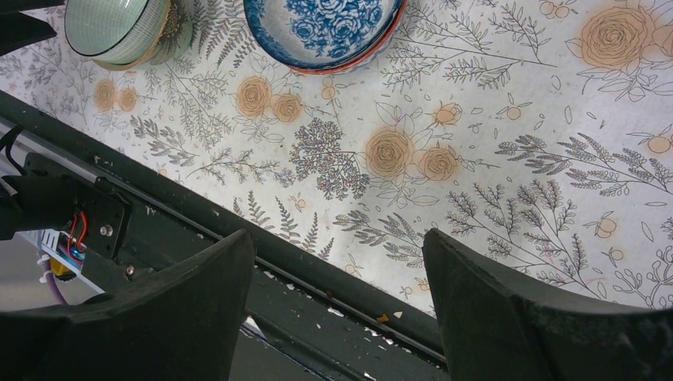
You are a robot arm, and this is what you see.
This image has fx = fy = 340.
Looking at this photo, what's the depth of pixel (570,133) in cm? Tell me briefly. About 23.8 centimeters.
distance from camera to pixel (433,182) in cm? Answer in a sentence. The camera is 27.2 centimeters from pixel (433,182).
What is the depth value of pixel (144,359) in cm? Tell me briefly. Roughly 6.7 centimeters.
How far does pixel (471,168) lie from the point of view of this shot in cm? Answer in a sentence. The camera is 26.2 centimeters from pixel (471,168).
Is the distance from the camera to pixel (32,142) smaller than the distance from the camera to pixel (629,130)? no
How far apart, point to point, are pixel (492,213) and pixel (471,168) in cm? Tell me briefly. Looks like 3.7 centimeters.
